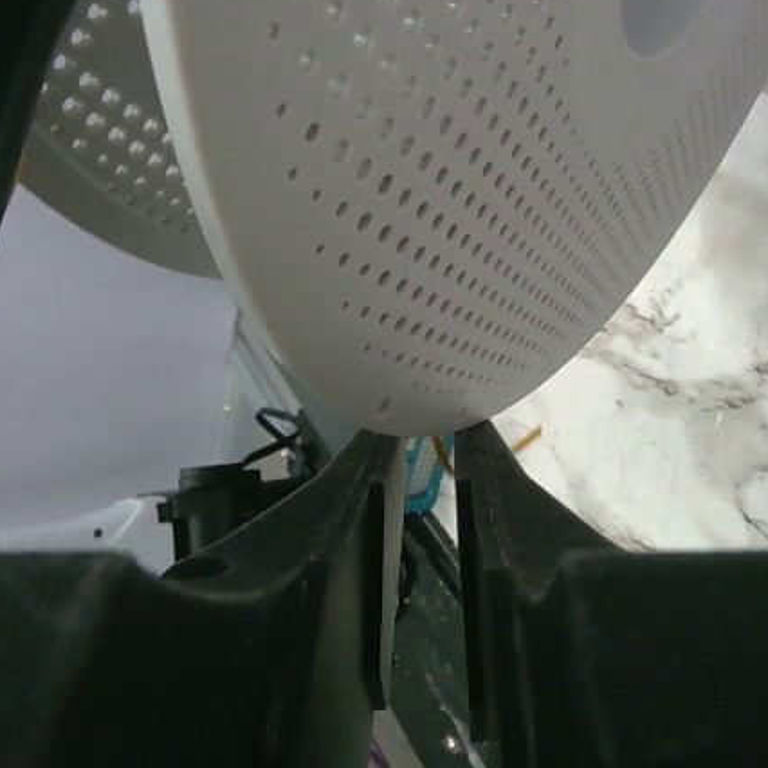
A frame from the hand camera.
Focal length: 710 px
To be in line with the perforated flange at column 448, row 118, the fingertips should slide 0.5 centimetres to the right.
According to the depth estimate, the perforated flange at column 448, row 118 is 8.7 centimetres from the camera.
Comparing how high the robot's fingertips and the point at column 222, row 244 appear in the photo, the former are lower.
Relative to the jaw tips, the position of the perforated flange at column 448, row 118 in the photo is higher.
